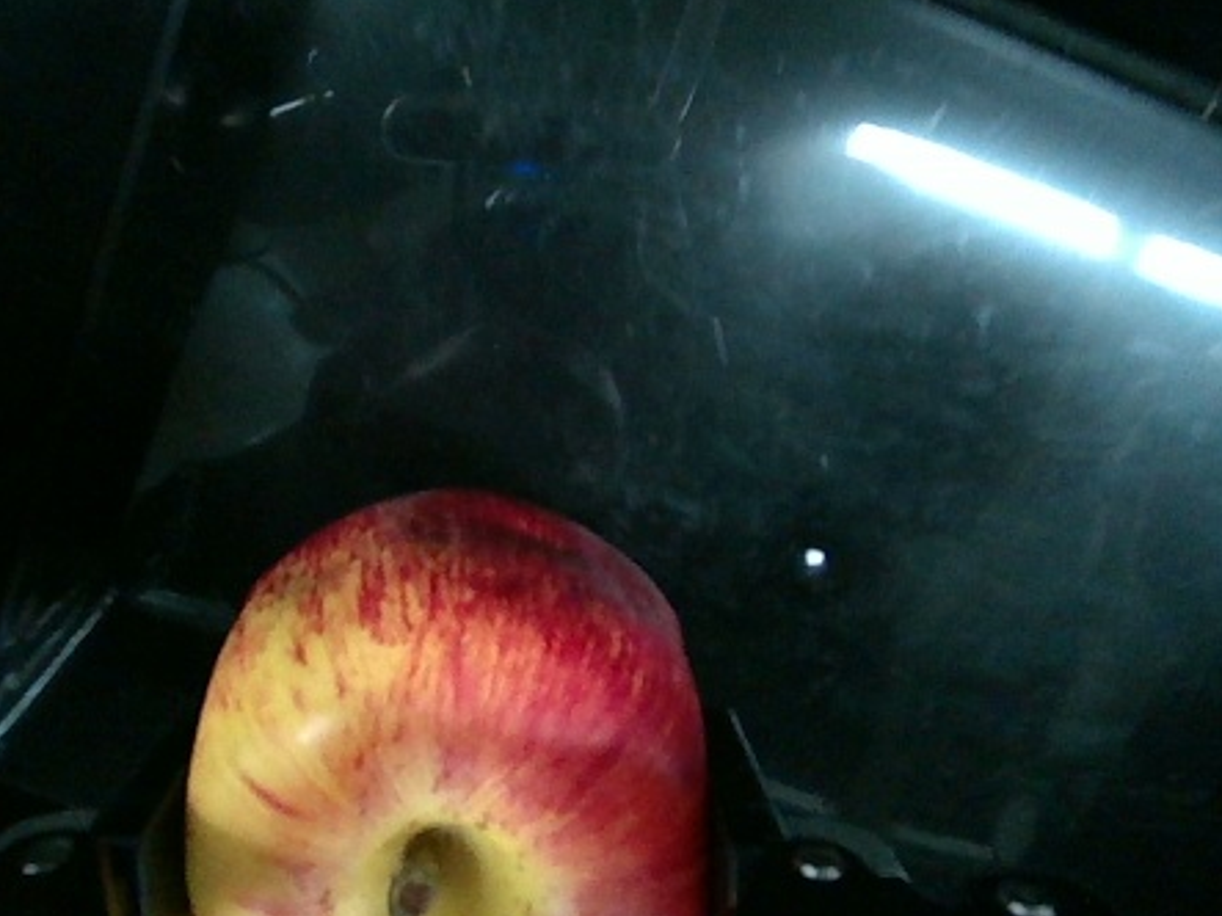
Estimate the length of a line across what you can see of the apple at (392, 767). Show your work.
Real size ~ 6.1 cm
Edges: (191, 767), (704, 767)
Apparent size = 704 - 191 = 513 px
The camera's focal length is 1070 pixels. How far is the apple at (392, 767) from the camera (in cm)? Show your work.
Distance from the camera = focal length * real size / apparent size = 1070 * 6.1 / 513 = 12.7 cm
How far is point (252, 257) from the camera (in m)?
0.20
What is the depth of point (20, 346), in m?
0.17
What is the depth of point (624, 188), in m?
0.20
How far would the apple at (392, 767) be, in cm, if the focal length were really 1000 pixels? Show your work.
Distance from the camera = focal length * real size / apparent size = 1000 * 6.1 / 513 = 11.9 cm
